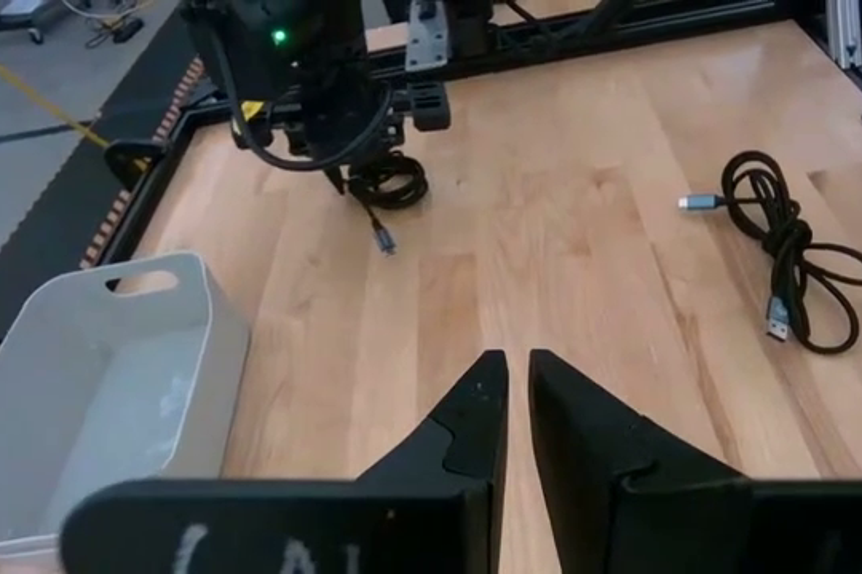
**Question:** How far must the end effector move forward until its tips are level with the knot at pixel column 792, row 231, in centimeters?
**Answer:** 25.2

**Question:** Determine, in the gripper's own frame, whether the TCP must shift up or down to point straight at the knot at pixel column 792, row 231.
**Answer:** down

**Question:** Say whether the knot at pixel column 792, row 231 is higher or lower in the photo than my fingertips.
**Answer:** higher

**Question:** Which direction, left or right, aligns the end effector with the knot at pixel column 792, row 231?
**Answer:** right

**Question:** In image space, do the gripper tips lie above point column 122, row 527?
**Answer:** yes

